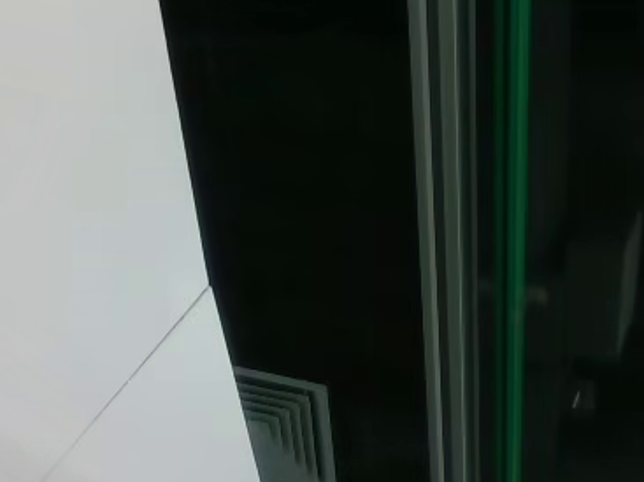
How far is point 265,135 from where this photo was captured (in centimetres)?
252.3

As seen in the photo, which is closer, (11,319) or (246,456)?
(11,319)

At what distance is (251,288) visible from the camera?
276.2cm

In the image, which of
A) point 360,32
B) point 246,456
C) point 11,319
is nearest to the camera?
point 11,319

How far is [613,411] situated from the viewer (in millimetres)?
2797

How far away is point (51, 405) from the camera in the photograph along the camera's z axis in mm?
755

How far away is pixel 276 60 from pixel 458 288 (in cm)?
69.4

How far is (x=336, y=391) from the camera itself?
9.399 ft

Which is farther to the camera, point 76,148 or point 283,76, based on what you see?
point 283,76

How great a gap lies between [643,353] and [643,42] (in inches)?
31.92

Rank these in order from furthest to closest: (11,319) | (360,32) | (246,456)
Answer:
(360,32) > (246,456) > (11,319)

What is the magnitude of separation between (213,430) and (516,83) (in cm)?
157.6

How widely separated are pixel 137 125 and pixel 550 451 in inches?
92.93

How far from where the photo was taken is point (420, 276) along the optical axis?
2.59m

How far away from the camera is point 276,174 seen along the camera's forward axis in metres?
2.56

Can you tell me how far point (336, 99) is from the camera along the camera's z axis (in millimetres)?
2418

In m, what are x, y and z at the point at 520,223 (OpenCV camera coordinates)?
(0.474, -0.043, 2.540)

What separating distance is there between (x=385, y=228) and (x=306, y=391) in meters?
0.61

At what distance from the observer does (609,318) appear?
2646mm

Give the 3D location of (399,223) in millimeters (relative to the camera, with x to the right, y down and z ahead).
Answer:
(182, -42, 2521)

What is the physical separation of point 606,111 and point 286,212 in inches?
31.01

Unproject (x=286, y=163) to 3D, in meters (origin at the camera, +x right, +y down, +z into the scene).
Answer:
(-0.082, -0.181, 2.538)

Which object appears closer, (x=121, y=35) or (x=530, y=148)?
(x=121, y=35)
